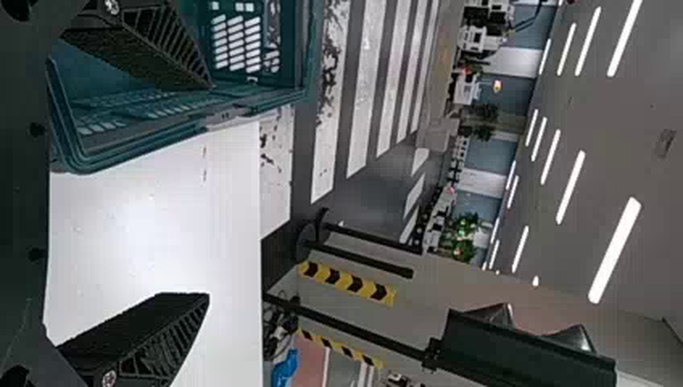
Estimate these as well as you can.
What's the distance to the point at <395, 133> from the camera position? Measure in centimetres. Use a full sentence. Answer: In this image, the depth of the point at <395, 133> is roughly 479.3 centimetres.
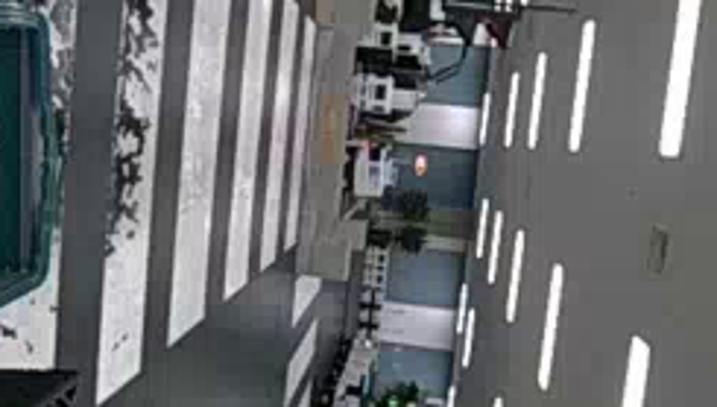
What's the distance to the point at <662, 297> from the camera position? Measure in centimetres. Use a full sentence. Answer: In this image, the depth of the point at <662, 297> is roughly 385.7 centimetres.
